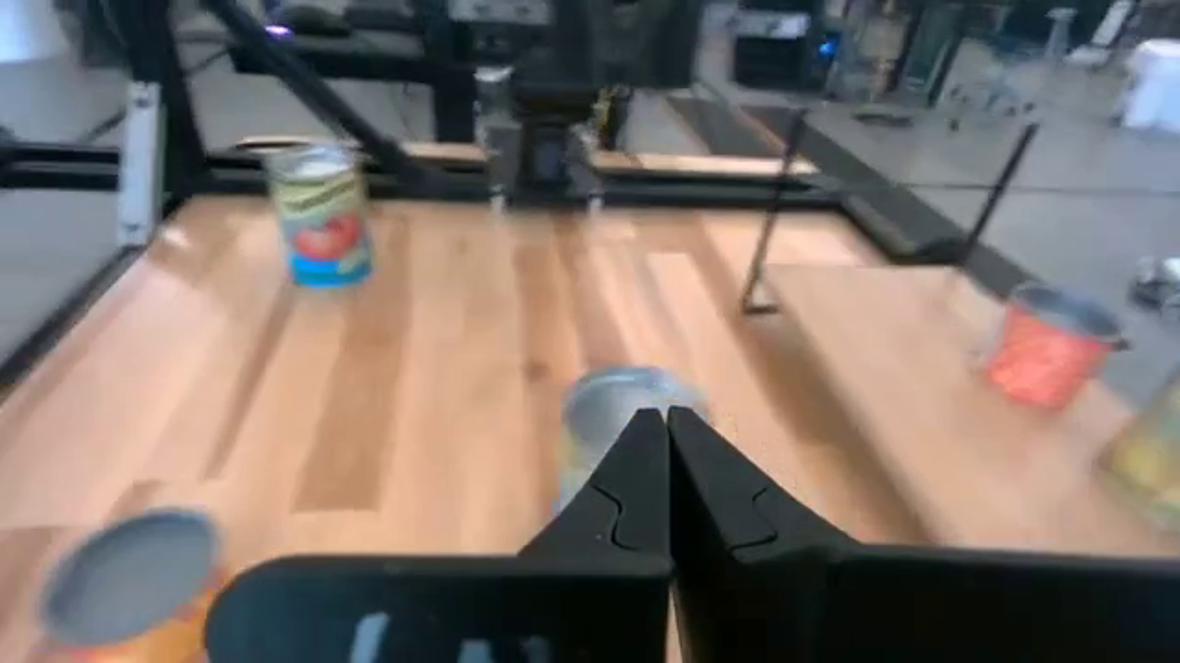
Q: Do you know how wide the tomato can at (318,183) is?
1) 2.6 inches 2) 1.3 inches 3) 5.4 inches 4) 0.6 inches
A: 1
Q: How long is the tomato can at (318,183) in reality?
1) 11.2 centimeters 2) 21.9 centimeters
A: 1
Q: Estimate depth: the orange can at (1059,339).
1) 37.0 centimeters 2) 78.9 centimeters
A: 1
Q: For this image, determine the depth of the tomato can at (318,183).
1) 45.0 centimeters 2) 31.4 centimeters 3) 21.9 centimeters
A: 1
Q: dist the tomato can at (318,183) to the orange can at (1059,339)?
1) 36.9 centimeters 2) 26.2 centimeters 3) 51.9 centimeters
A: 3
